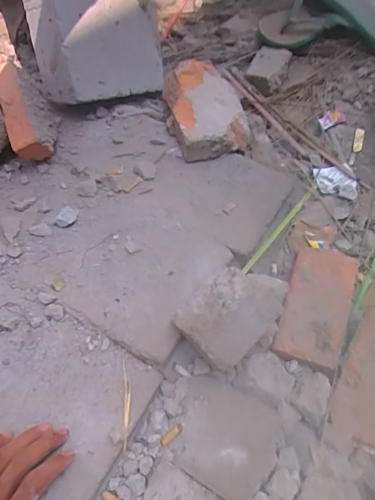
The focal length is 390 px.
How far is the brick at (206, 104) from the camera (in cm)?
68.4
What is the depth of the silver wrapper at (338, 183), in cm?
65.8
